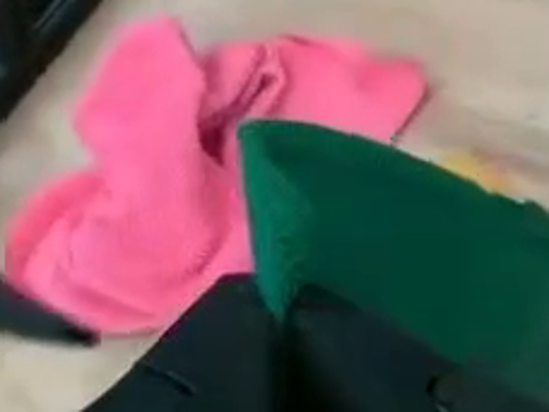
**Question:** Depth-wise, the spot at (75, 405) or the spot at (321, 181): which comes first?
**Answer:** spot at (321, 181)

**Question:** Range to the spot at (179, 124), in centimetres? Leave out the unit.
**Answer:** 37.4

**Question:** Which of the two, the spot at (405, 75) or the spot at (391, 242), is further from the camera?
**Answer:** spot at (405, 75)

**Question:** closer one? the spot at (227, 360) / the spot at (347, 189)
**Answer:** spot at (227, 360)

**Question:** In the actual world, the spot at (405, 75) is how far from the spot at (227, 360), in centimetres? Leave out the unit.
**Answer:** 28.6

**Question:** Calculate the distance from the spot at (75, 405) to the spot at (391, 242). (in centimetres) Leave out the unit.
**Answer:** 30.4

